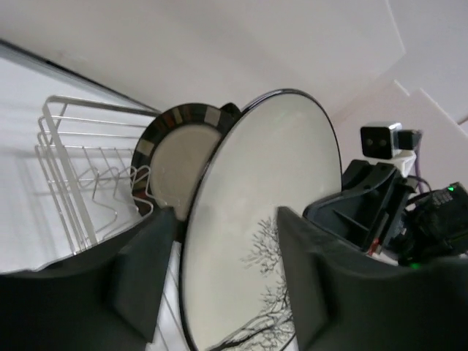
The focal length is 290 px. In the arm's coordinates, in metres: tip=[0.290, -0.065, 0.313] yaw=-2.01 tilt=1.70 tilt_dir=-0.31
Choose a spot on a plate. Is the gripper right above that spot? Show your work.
Plate: at (174, 148)
Spot straight below the gripper: (195, 233)
Gap right in the image ≈ 0.038 m, after correcting for the viewing angle (in raw pixels, the point is left of the landing spot)
Gap up in the image ≈ 0.296 m
Image right, in the arm's axes = (cos(yaw), sin(yaw)) = (cos(-2.01), sin(-2.01)) = (-0.425, -0.905)
Image up, in the arm's axes = (-sin(yaw), cos(yaw)) = (0.905, -0.425)
Move = gap right × image right + gap up × image up = 0.038 × (-0.425, -0.905) + 0.296 × (0.905, -0.425) = (0.252, -0.160) m
Target = tip + move = (0.290, -0.065) + (0.252, -0.160) = (0.542, -0.225) m
Length of the move = √(0.252² + (-0.160)²) = 0.299 m
Lined up (within 0.02 m)? 0.299 ≥ 0.02, so no
